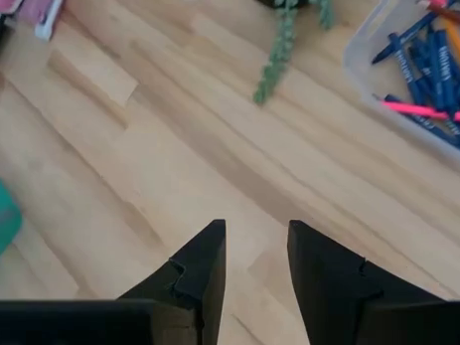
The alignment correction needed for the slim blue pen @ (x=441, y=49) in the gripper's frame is 0.179 metres right and 0.062 metres up.
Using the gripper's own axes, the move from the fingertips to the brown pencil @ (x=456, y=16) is 0.192 metres right, 0.089 metres up and 0.221 metres forward.
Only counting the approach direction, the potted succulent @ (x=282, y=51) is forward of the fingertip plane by 0.282 metres.
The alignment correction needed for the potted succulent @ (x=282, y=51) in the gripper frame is 0.047 metres right and 0.060 metres up.
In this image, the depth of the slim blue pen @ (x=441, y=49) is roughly 0.285 metres.
